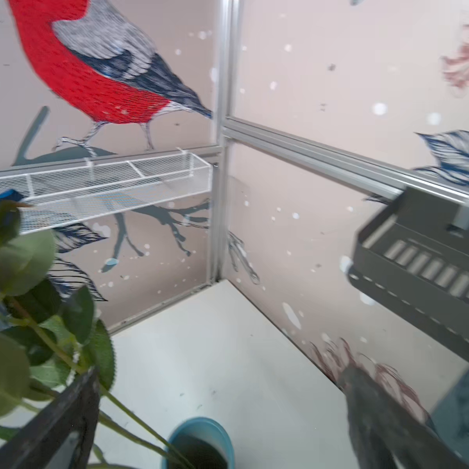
The gap from the gripper tips to the blue vase at (203, 428) is around 0.25 metres.
